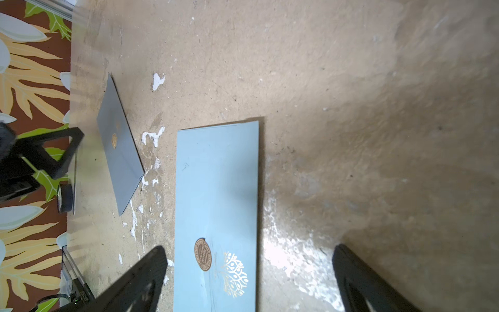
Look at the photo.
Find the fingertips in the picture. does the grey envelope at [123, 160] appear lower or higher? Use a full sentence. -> In the picture, the grey envelope at [123, 160] appears higher than the fingertips.
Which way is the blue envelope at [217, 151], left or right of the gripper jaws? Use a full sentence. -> Measured against the claw, the blue envelope at [217, 151] lies left.
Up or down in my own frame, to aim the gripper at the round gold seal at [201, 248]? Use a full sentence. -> To aim directly at the round gold seal at [201, 248], the end effector must shift, in its own frame, down.
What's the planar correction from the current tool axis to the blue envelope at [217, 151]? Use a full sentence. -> Aligning the claw with the blue envelope at [217, 151] in the gripper's own frame takes 2.9 cm left and 2.1 cm up.
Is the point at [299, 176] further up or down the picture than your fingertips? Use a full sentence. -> In the picture, the point at [299, 176] appears further up.
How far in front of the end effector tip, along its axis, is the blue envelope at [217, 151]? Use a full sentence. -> In the pointing direction, the distance still to close between the jaws and the blue envelope at [217, 151] is 8.0 cm.
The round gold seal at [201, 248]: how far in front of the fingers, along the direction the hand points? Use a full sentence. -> Projected onto the approach axis, the distance from the fingertips to the round gold seal at [201, 248] comes to 5.0 cm.
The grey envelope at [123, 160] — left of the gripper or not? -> yes
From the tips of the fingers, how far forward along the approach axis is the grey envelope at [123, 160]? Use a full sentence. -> The forward offset of the grey envelope at [123, 160] from the gripper's fingertips along the gripper's pointing direction is 18.8 cm.
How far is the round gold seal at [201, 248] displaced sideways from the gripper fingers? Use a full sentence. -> The off-center distance of the round gold seal at [201, 248] from the gripper centerline is 4.6 cm left.
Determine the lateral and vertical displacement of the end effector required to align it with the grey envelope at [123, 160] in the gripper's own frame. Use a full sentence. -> In the end effector's frame, pointing the fingers straight at the grey envelope at [123, 160] calls for a shift of 20.6 cm left and 4.7 cm down.
